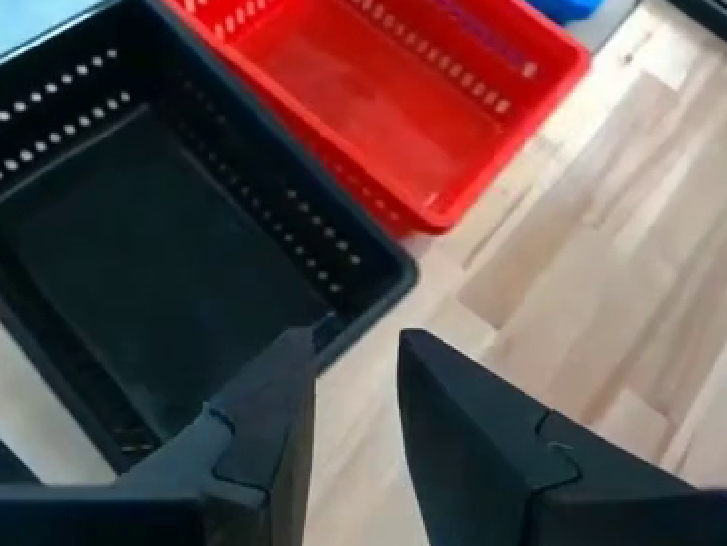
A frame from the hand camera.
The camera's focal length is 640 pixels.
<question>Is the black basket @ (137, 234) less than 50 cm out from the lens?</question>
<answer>Yes.</answer>
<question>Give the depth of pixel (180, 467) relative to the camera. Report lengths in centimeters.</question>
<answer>6.1 cm.</answer>
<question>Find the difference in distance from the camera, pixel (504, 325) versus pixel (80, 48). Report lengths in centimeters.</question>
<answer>22.4 cm.</answer>
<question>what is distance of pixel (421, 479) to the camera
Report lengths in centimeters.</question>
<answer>9.2 cm.</answer>
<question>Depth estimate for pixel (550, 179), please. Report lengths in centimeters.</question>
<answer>51.0 cm.</answer>
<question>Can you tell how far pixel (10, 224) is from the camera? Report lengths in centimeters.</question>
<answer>24.3 cm.</answer>
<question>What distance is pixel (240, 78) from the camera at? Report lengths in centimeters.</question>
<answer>23.8 cm.</answer>
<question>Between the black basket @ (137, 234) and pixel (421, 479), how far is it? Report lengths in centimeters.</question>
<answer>19.5 cm.</answer>
